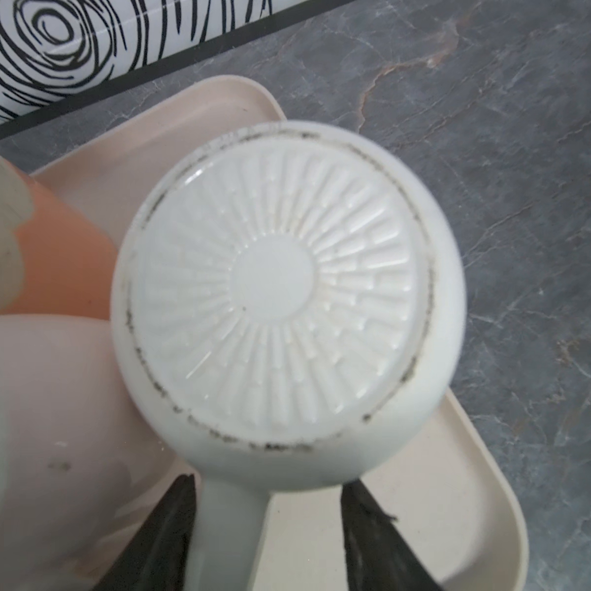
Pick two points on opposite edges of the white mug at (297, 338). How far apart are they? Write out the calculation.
Actual span ~ 8.6 cm
Endpoints: (236, 131), (340, 483)
Span in pixels = sqrt((340 - 236)**2 + (483 - 131)**2) = 367 px
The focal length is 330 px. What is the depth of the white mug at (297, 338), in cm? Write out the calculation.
Depth = focal length * actual span / span in pixels = 330 * 8.6 / 367 = 7.7 cm
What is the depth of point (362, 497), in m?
0.081
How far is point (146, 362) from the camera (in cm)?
7.8
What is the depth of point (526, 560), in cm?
12.2
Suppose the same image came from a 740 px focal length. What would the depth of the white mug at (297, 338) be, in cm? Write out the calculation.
Depth = focal length * actual span / span in pixels = 740 * 8.6 / 367 = 17.3 cm
